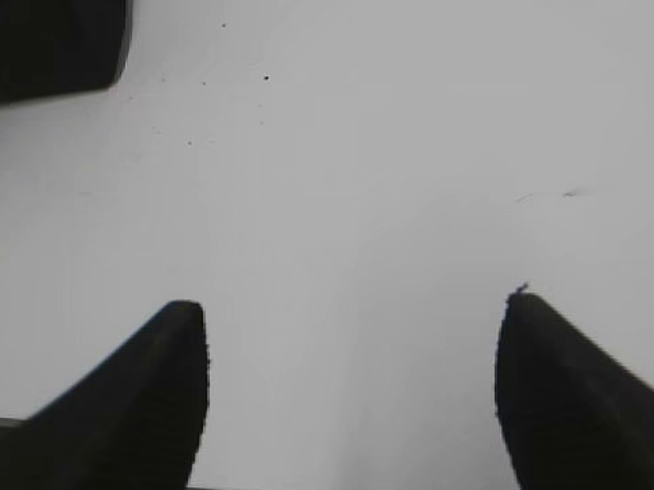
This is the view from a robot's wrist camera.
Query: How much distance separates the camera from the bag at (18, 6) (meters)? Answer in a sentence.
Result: The range from the camera to the bag at (18, 6) is 0.407 metres.
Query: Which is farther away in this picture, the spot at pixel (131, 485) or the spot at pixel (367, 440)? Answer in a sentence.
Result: Of the spot at pixel (131, 485) and the spot at pixel (367, 440), the one with the larger depth is the spot at pixel (367, 440).
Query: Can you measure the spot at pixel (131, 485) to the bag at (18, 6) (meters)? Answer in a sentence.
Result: From the spot at pixel (131, 485) to the bag at (18, 6) it is 0.397 metres.
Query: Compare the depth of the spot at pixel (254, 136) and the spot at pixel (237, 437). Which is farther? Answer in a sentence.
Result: Of the spot at pixel (254, 136) and the spot at pixel (237, 437), the one sitting further away is the spot at pixel (254, 136).
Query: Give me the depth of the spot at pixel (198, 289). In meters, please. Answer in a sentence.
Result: The spot at pixel (198, 289) appears at a camera distance of 0.378 metres.
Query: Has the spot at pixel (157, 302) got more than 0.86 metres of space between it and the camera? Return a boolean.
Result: false
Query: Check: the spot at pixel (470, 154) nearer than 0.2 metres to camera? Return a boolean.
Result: false
